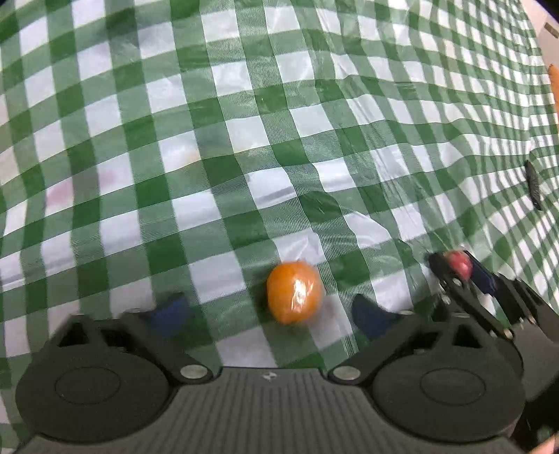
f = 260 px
Given the point at column 138, row 382 and the point at column 343, row 79, return the one farther from the camera.
Options: the point at column 343, row 79 | the point at column 138, row 382
the point at column 343, row 79
Which is further into the scene, the point at column 307, row 300 or the point at column 400, row 34?
Options: the point at column 307, row 300 | the point at column 400, row 34
the point at column 400, row 34
Along the camera's optical axis, how much farther is the point at column 262, row 95 than the point at column 165, row 221?
Options: 39 mm | 24 mm | 9 mm | 15 mm
39 mm
What's the z-distance of the point at column 194, row 43 from the camera?
Options: 182 mm | 289 mm | 459 mm | 114 mm
182 mm
Kindly provide the distance between the point at column 194, row 43 and the point at column 138, row 382.
Options: 250 mm | 163 mm | 107 mm
250 mm
Please compute the straight-line distance between the point at column 400, row 34 and the point at column 165, row 221.
Options: 509 mm | 253 mm | 359 mm
359 mm
How far is the point at column 307, row 300 from the point at column 343, row 79?
Options: 114 mm | 228 mm
228 mm
